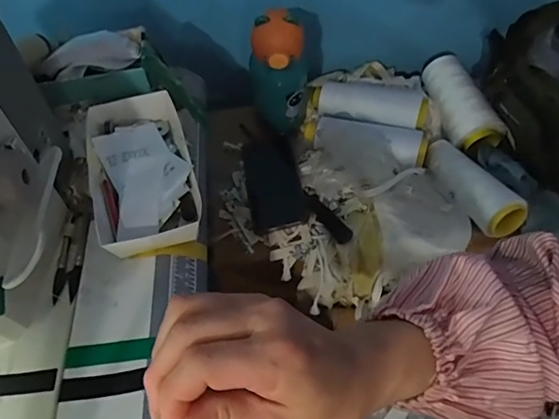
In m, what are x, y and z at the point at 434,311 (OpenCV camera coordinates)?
(0.096, 0.063, 0.300)

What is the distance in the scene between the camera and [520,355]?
11.52 inches

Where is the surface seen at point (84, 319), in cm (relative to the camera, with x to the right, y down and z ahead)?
(-16.7, 9.4, 41.3)

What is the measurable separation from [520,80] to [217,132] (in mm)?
455

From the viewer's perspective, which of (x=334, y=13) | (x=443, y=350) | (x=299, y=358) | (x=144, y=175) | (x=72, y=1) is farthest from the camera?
(x=334, y=13)

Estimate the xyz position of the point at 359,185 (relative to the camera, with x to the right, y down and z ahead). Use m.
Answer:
(0.115, -0.035, 0.694)

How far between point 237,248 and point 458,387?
41.0 centimetres

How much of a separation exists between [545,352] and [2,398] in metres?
0.395

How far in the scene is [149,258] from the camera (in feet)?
1.459

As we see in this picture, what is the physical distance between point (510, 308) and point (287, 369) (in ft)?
0.509

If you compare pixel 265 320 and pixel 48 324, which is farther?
pixel 48 324

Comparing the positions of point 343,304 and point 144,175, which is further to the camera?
point 343,304

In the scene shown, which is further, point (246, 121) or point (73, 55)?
point (246, 121)

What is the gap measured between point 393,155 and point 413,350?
0.454 meters

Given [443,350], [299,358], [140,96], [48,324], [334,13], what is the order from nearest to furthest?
[299,358]
[443,350]
[48,324]
[140,96]
[334,13]

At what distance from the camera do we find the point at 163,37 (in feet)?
2.467

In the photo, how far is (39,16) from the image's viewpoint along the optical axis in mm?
707

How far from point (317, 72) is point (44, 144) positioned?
57.0 centimetres

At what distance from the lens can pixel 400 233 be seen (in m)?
0.665

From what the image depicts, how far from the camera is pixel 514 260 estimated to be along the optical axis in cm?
35.7

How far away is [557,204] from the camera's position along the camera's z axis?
0.680m

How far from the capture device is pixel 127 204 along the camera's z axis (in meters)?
0.469

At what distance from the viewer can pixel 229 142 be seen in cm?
77.8
